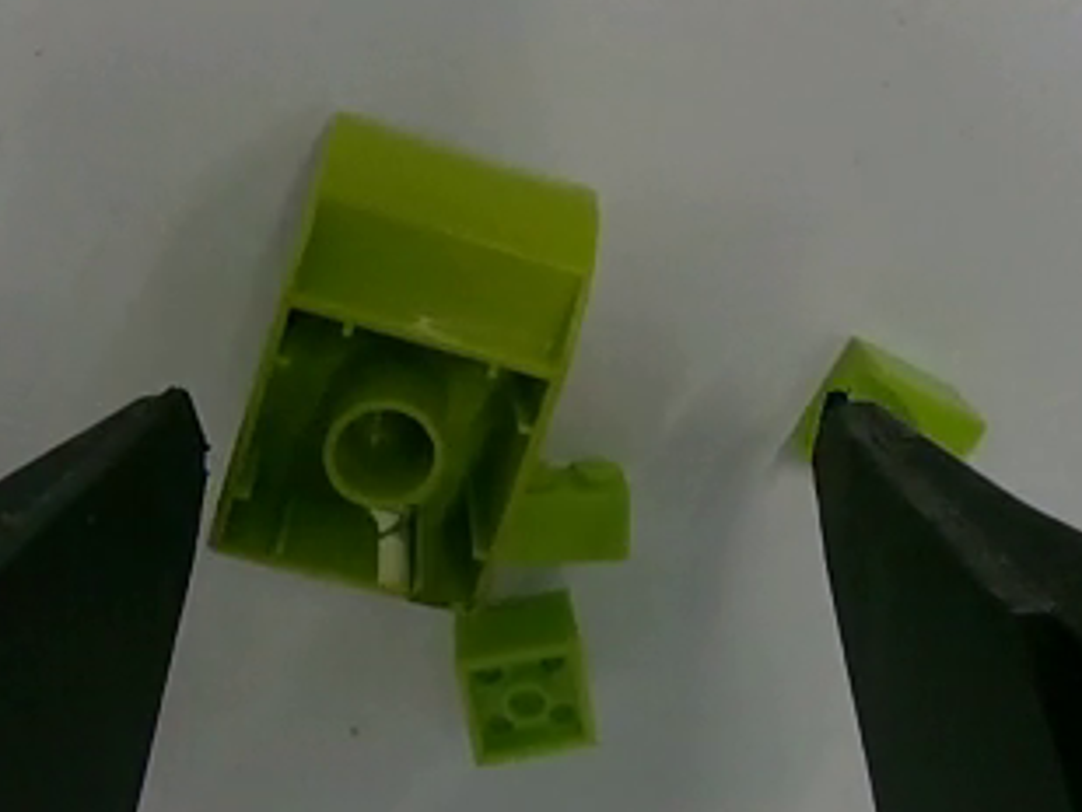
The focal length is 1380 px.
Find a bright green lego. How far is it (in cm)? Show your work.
Position in the image: (519, 649)
Edges: (509, 603), (538, 754)
Size in pixels = √((538 - 509)² + (754 - 603)²) = 154 px
True size ≈ 1.9 cm
Distance = focal length × true size / size in pixels = 1380 × 1.9 / 154 = 17.0 cm
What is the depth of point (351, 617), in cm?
17.9
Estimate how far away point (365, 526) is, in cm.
15.6
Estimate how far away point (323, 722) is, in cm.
18.4
